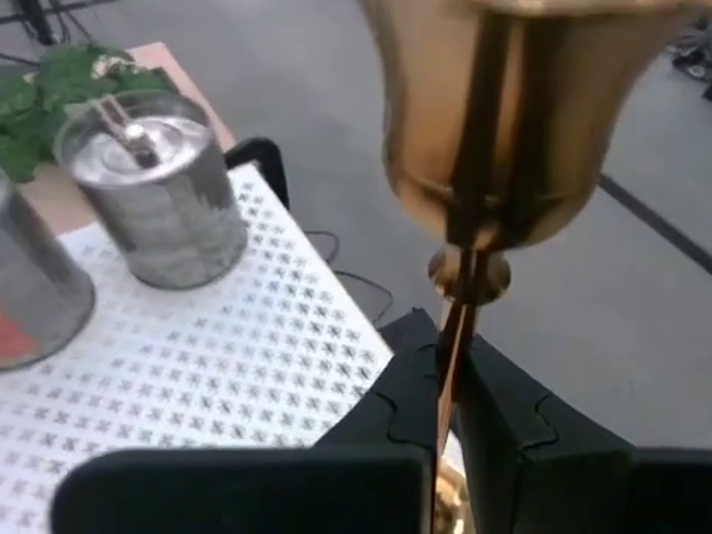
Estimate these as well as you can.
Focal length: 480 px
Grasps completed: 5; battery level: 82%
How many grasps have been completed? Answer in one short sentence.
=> 5 grasps have been completed.
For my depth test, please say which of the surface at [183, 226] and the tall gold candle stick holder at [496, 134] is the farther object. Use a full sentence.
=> Comparing the tall gold candle stick holder at [496, 134] and the surface at [183, 226], the more distant object is the surface at [183, 226].
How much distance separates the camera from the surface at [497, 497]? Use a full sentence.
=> The range from the camera to the surface at [497, 497] is 7 centimeters.
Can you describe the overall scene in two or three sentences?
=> A black gripper holds a shiny gold object with a narrow stem and a flared, cup-like top. To the left, two grey cylindrical containers stand on a white surface covered in small dark marks, with a green leafy plant behind them. A plain grey floor fills much of the background.
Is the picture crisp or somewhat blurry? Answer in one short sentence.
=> The picture is somewhat blurry.
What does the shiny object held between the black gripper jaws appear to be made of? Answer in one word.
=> Metal
